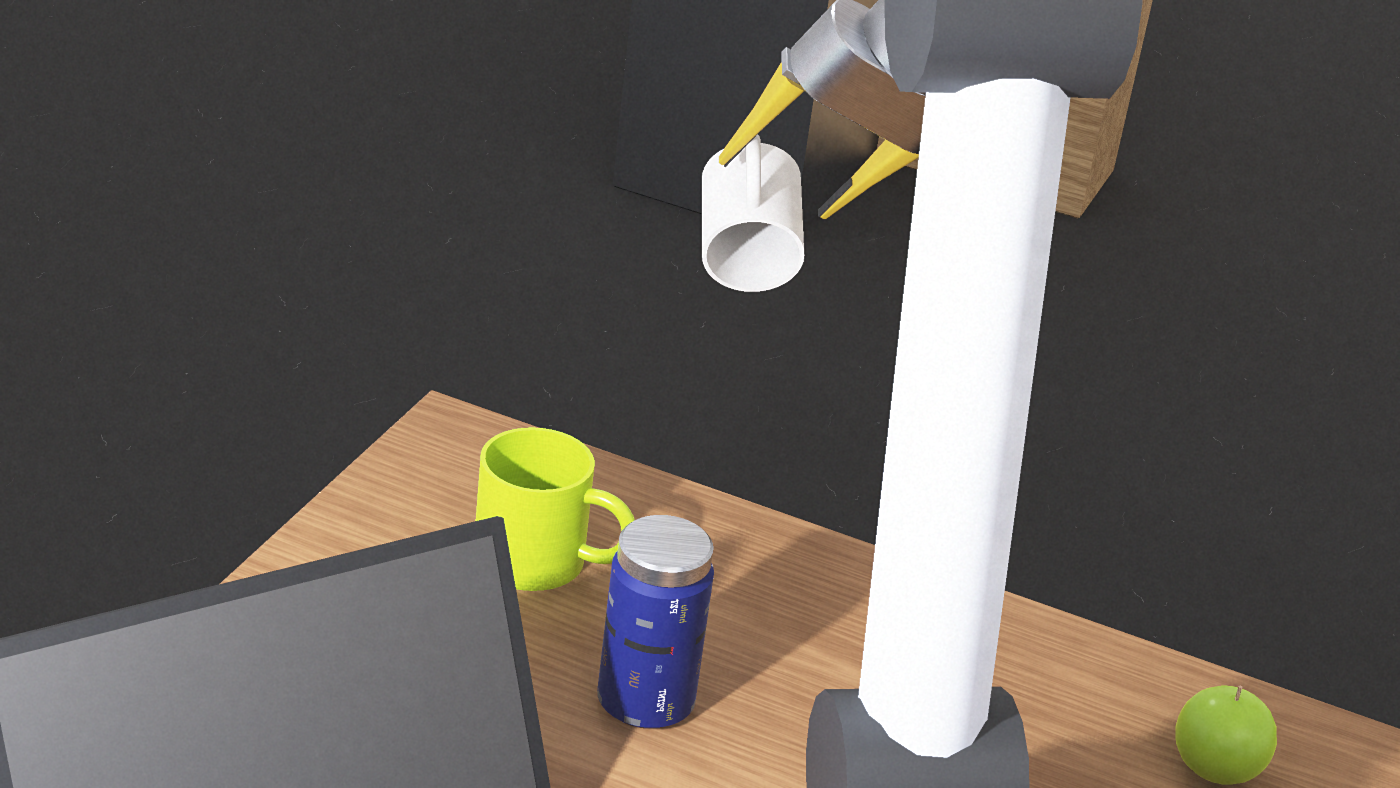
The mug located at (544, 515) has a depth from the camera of 5.1 feet.
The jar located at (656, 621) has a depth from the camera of 4.7 feet.
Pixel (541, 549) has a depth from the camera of 5.2 feet.
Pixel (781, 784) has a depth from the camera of 4.8 feet.
